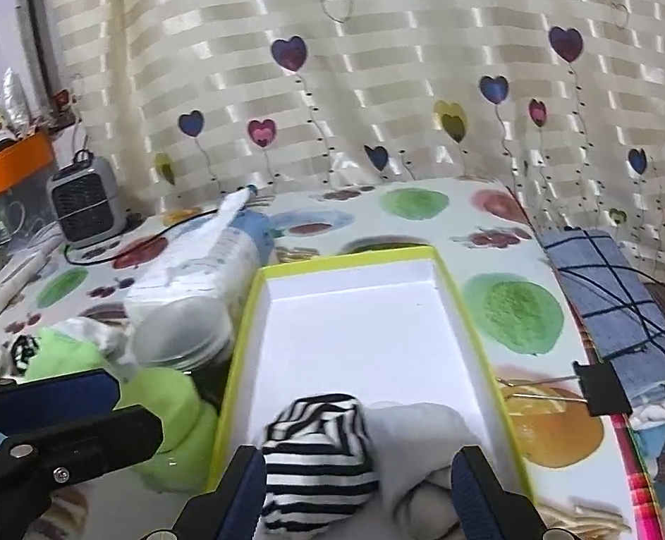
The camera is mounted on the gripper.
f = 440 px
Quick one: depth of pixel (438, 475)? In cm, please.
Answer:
About 16.2 cm
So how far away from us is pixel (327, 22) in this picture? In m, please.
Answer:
About 0.606 m
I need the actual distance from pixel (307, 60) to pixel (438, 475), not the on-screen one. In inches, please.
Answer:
About 27.0 in
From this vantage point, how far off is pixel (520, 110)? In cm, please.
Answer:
About 62.5 cm
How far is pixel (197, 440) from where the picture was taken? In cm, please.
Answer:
About 21.2 cm
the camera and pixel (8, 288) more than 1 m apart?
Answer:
No
